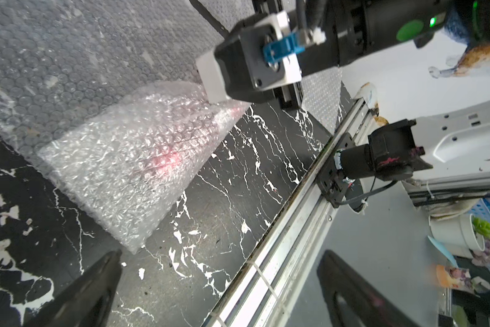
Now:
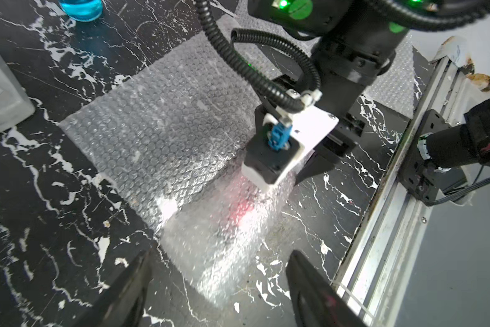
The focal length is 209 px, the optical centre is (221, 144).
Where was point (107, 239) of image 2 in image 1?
out of view
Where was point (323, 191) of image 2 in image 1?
[253, 175]
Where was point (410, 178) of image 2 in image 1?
[325, 181]
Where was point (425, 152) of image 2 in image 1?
[338, 163]
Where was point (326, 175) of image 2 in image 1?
[258, 161]
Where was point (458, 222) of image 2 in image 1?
[353, 225]
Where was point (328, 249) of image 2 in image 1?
[248, 229]
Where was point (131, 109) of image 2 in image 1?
[57, 28]
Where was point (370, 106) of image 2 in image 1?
[304, 114]
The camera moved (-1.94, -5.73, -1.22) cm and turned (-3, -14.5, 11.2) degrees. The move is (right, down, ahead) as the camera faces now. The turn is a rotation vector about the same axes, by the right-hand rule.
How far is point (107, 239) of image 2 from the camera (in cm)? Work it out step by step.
Match in image 1: out of view, so can't triangulate
Depth ≈ 22.9 cm
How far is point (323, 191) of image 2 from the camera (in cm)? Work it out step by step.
Match in image 1: (253, 175)
Lens distortion: small
Corrected for the turn = (253, 175) rotated by (3, 14.5, -11.2) degrees = (315, 153)
Disparity in y = 153 − 191 = -38 px
Pixels from centre = 153 − 144 = 9 px
Depth = (focal length × move down − pixels from centre × move ahead) ÷ disparity = (209 × (-5.73) − 9 × (-1.22)) ÷ (-38) = (-1197.57 − (-10.98)) ÷ (-38) = -1186.59 ÷ (-38) = 31.2 cm
